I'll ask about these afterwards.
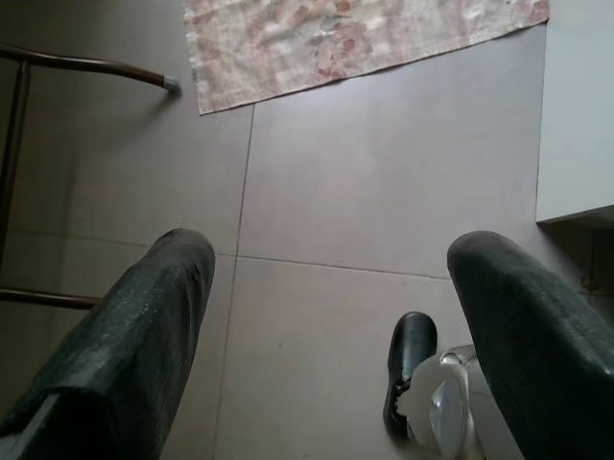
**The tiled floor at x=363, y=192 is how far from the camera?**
Maybe 66.7cm.

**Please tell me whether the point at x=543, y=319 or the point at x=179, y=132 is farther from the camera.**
the point at x=179, y=132

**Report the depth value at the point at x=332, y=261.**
About 66.8cm from the camera.

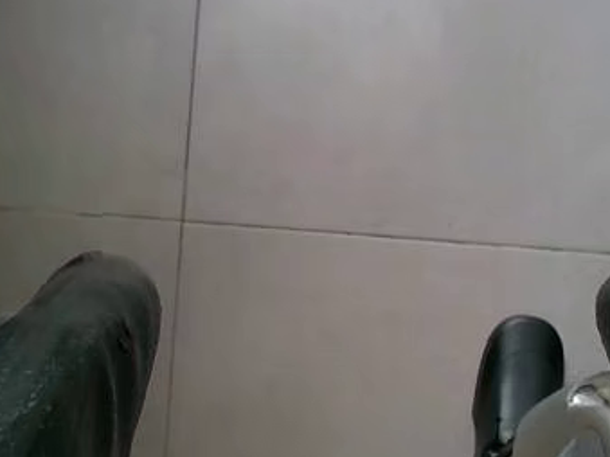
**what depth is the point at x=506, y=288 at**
Around 63.2cm.

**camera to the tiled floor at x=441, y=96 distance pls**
64.3cm or so.

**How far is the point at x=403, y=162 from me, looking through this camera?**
Close to 64.9cm.

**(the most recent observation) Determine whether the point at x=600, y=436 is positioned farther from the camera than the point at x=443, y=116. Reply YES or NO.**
NO.

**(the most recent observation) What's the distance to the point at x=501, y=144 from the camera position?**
Depth: 63.5cm.

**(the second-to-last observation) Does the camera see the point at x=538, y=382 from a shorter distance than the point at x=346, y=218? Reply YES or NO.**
YES.

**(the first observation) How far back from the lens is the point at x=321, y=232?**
Approximately 67.3cm.

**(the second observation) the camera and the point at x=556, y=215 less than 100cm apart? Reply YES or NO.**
YES.

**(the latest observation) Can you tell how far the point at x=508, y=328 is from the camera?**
I'd estimate 61.9cm.

